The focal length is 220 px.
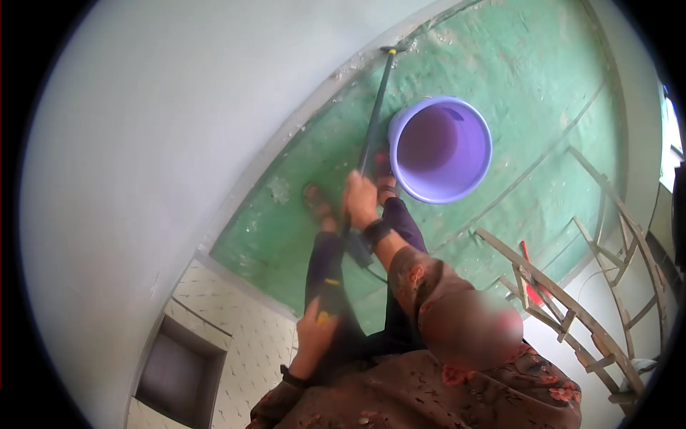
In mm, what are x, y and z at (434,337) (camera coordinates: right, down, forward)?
(102, 153, 237)

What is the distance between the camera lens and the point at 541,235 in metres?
1.133

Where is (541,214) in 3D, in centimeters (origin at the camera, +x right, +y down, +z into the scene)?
(121.8, -1.8, 104.8)

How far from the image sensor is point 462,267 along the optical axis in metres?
1.292

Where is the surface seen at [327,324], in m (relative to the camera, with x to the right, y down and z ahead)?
(-0.051, 0.200, 0.375)

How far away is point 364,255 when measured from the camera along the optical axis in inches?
15.71

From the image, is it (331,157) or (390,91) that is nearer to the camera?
(390,91)

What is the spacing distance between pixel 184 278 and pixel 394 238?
1.220 m

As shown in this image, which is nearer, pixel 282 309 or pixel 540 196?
pixel 540 196

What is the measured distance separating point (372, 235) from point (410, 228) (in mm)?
284

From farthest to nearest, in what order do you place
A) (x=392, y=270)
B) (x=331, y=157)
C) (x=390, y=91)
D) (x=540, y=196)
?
1. (x=540, y=196)
2. (x=331, y=157)
3. (x=390, y=91)
4. (x=392, y=270)

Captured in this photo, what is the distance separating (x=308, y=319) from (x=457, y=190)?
2.040 feet

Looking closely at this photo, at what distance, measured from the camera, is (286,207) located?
0.994 m

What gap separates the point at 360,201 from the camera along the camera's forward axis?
0.421m

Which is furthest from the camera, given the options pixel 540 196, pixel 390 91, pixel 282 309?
pixel 282 309

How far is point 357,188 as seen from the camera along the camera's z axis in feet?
1.430

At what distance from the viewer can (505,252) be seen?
884 mm

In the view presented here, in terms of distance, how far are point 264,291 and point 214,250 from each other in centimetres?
43.9

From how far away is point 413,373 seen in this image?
205 millimetres

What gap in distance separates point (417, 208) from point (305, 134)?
601mm

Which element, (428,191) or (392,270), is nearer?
(392,270)

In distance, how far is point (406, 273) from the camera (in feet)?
1.110

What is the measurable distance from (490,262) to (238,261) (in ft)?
5.413
